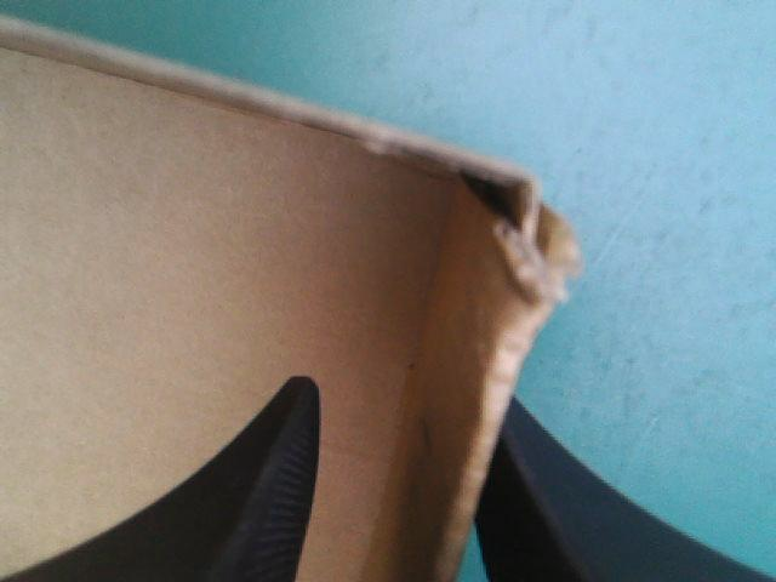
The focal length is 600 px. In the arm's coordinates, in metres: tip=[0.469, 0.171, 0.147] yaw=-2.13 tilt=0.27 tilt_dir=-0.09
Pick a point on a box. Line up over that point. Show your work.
Box: pixel (214, 237)
Where the gripper would land: (414, 351)
Gap right in the image ≈ -0.060 m
Gap up in the image ≈ 0.031 m
Image right, in the arm's axes = (cos(yaw), sin(yaw)) = (cos(-2.13), sin(-2.13)) = (-0.531, -0.848)
Image up, in the arm's axes = (-sin(yaw), cos(yaw)) = (0.848, -0.531)
Move = gap right * image right + gap up * image up = -0.060 * (-0.531, -0.848) + 0.031 * (0.848, -0.531) = (0.058, 0.034) m
Goal = tip + move = (0.469, 0.171) + (0.058, 0.034) = (0.527, 0.205) m
Distance to move = sqrt(0.058^2 + 0.034^2) = 0.067 m
Already lined up (within 0.02 m)? 0.067 >= 0.02, so no
